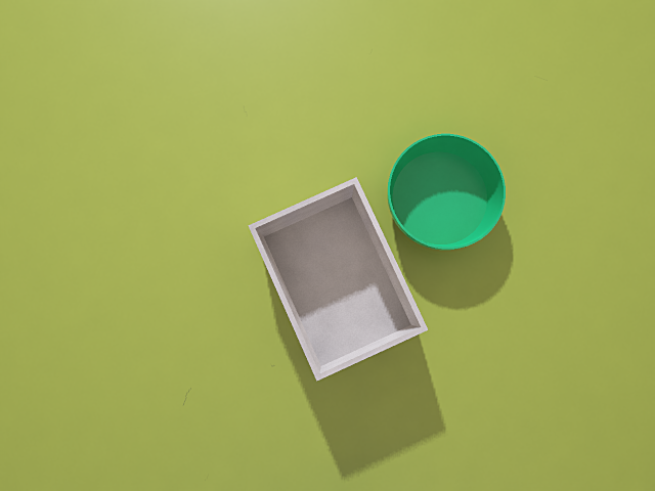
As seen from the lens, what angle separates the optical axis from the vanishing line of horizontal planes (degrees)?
84
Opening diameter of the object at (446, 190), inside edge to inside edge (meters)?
0.075
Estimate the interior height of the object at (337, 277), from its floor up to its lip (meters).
0.044
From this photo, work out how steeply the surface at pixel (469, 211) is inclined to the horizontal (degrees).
0
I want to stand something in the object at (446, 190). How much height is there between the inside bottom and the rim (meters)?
0.025
